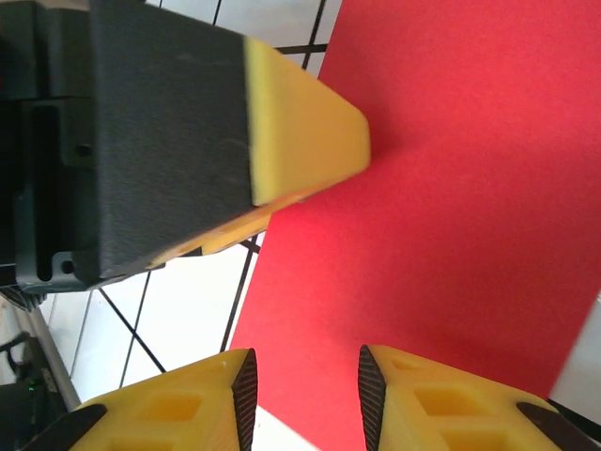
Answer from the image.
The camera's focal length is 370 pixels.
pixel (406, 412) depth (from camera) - 2.4 inches
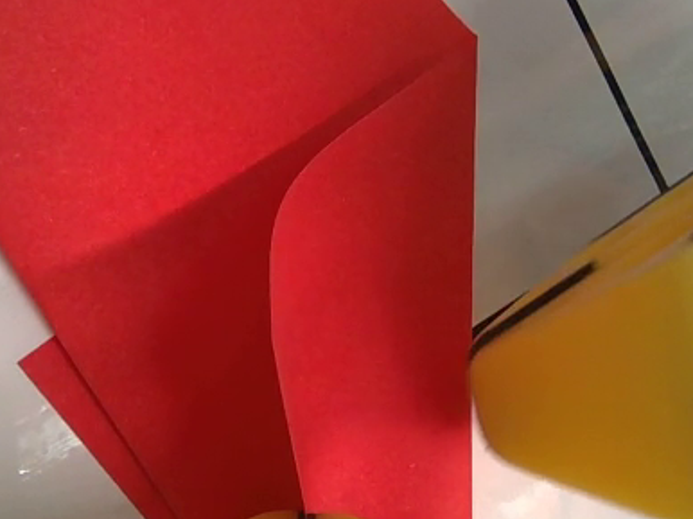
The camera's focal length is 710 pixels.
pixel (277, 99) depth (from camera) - 4.5 inches
